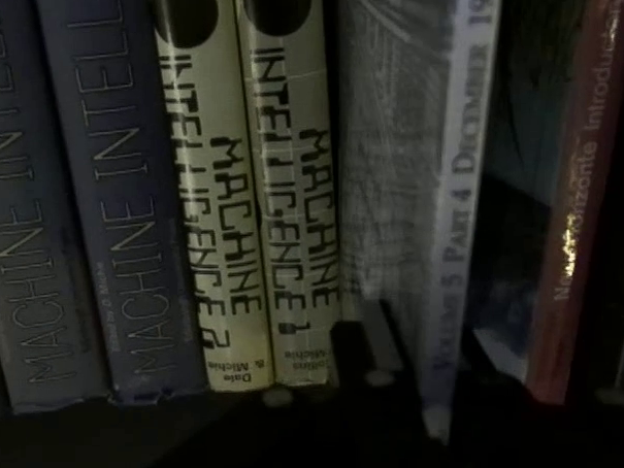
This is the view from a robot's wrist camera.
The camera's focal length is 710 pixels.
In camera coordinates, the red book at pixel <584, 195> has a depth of 227 mm.
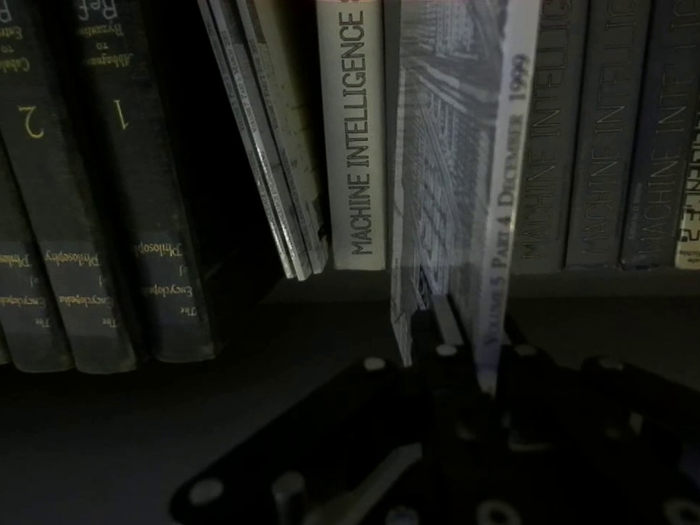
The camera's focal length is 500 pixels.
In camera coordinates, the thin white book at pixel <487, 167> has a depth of 110 mm.
